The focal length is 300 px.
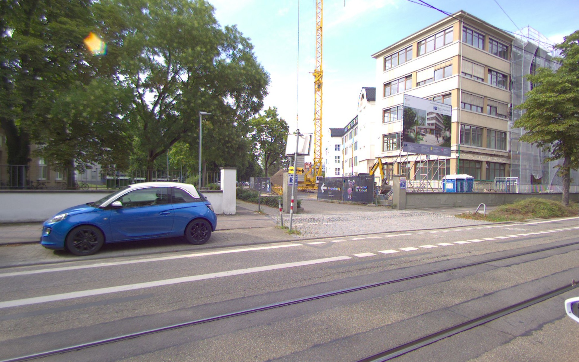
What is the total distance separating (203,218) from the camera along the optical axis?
24.2 feet

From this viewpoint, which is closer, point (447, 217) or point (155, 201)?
point (155, 201)

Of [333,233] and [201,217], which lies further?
[333,233]

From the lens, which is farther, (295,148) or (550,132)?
(550,132)

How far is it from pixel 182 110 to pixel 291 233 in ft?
43.8

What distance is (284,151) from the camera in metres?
9.73

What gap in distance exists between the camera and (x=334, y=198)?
2331cm

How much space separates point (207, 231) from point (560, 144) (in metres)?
23.1

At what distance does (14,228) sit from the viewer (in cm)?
811

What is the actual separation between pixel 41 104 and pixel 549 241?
21541 mm

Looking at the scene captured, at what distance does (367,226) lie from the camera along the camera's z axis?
1078 centimetres

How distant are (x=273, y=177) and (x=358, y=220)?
43270 millimetres

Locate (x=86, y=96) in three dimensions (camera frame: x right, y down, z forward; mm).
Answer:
(-10212, -4131, 14779)

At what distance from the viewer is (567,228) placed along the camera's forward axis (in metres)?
10.8

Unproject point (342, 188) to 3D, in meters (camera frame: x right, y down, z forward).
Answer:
(3.84, 0.39, 22.53)

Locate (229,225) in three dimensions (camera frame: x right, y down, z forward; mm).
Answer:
(-2008, 1307, 9601)

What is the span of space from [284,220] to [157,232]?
5076 mm

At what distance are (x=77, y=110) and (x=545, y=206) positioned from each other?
84.4ft

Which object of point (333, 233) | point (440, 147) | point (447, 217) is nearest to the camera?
point (333, 233)

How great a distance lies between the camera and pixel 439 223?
1235cm

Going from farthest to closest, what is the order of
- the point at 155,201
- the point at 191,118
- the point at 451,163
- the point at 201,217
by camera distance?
the point at 451,163
the point at 191,118
the point at 201,217
the point at 155,201

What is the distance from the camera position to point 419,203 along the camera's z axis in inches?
737

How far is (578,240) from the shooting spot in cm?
820
